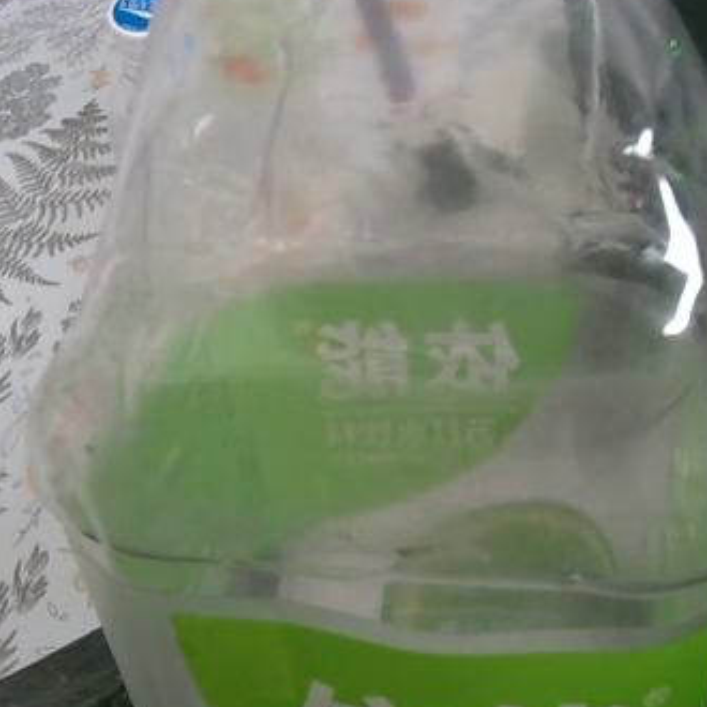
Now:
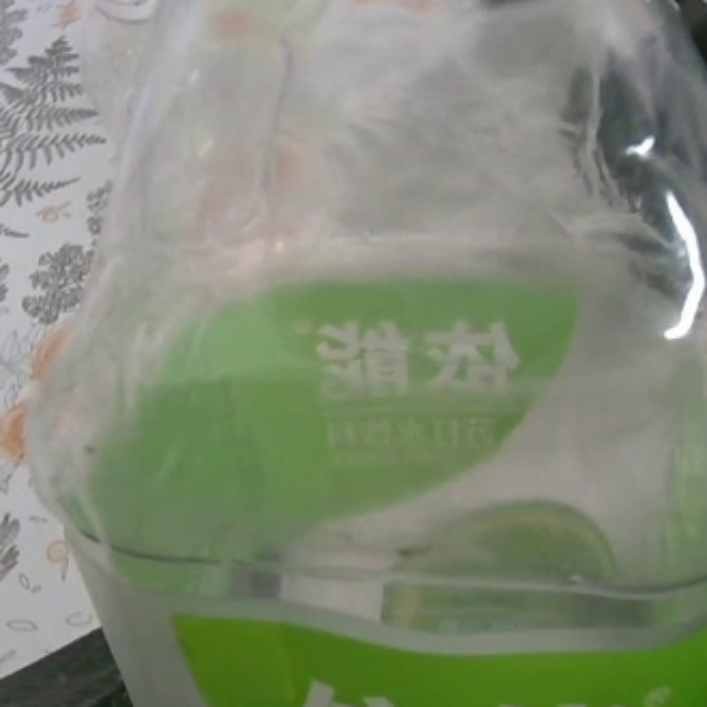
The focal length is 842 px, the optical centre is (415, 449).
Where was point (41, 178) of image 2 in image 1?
[72, 231]
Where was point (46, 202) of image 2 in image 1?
[76, 252]
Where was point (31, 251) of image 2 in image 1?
[62, 299]
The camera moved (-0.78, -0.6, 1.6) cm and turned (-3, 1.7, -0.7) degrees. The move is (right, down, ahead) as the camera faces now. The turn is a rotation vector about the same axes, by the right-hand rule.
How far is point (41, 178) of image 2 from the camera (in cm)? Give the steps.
Same point in image 1: (72, 231)
Lens distortion: small
With the camera's turn undone = (72, 231) rotated by (3, -1.7, 0.7) degrees = (40, 176)
Shift in y = 176 - 178 = -2 px, too small to triangulate
Depth by eye ~ 45.6 cm
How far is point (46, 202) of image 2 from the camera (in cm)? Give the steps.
Same point in image 1: (76, 252)
Lens distortion: small
With the camera's turn undone = (76, 252) rotated by (3, -1.7, 0.7) degrees = (44, 198)
Shift in y = 198 - 202 = -4 px, too small to triangulate
Depth by eye ~ 45.0 cm
